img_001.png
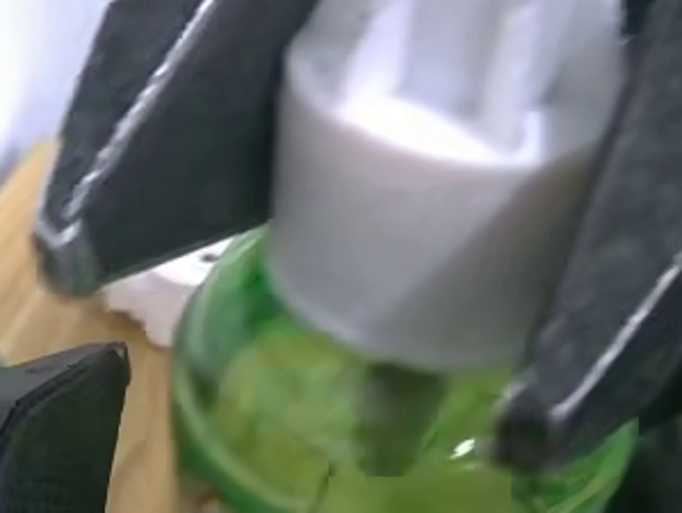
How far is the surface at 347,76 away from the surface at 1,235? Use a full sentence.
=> The distance separating the surface at 347,76 and the surface at 1,235 is roughly 459 millimetres.
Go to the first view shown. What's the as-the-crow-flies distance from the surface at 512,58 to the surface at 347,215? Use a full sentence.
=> The distance of the surface at 512,58 from the surface at 347,215 is about 18 millimetres.
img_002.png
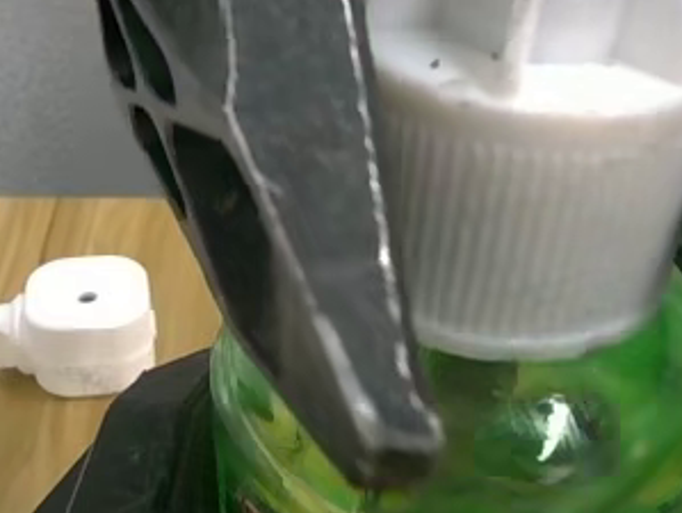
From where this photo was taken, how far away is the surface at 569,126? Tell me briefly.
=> The depth of the surface at 569,126 is 53 millimetres.
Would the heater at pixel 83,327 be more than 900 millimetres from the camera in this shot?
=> no
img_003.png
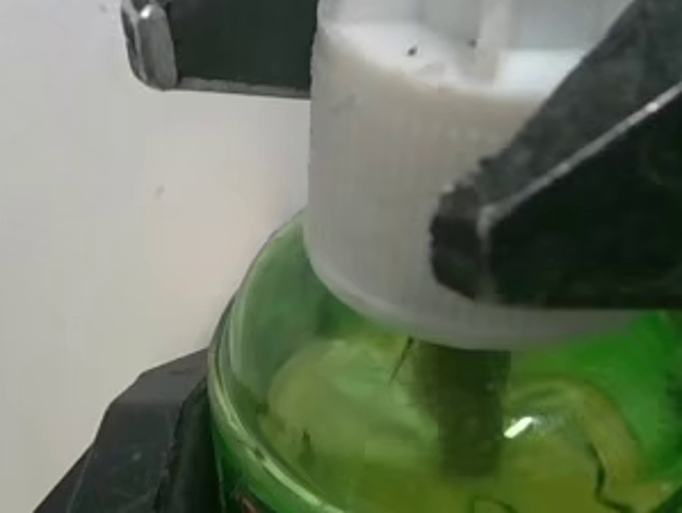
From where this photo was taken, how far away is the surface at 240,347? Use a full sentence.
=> The surface at 240,347 has a depth from the camera of 73 millimetres.
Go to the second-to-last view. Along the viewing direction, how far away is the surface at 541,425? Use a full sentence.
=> The picture puts the surface at 541,425 at a depth of 62 millimetres.
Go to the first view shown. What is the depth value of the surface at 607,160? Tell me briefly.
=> The depth of the surface at 607,160 is 66 millimetres.
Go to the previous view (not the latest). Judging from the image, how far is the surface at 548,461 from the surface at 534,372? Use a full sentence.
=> In the real scene, the surface at 548,461 and the surface at 534,372 are separated by 6 millimetres, point to point.
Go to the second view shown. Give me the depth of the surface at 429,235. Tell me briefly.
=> The surface at 429,235 is at a depth of 60 millimetres.
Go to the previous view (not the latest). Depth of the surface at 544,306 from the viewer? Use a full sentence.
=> The z-distance from the camera to the surface at 544,306 is 60 millimetres.
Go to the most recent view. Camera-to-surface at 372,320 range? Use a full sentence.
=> The surface at 372,320 lies at roughly 65 millimetres from the camera.
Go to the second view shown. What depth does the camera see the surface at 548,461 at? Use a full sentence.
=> The distance from the camera to the surface at 548,461 is 62 millimetres.
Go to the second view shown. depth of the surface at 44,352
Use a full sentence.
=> The camera is separated from the surface at 44,352 by 391 millimetres.
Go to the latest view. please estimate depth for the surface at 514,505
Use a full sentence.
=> The camera sees the surface at 514,505 at a depth of 62 millimetres.
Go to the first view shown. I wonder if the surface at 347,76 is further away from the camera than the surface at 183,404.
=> no
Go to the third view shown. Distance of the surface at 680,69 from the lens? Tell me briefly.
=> The surface at 680,69 is at a depth of 55 millimetres.
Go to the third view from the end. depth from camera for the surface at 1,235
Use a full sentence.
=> The camera is separated from the surface at 1,235 by 491 millimetres.
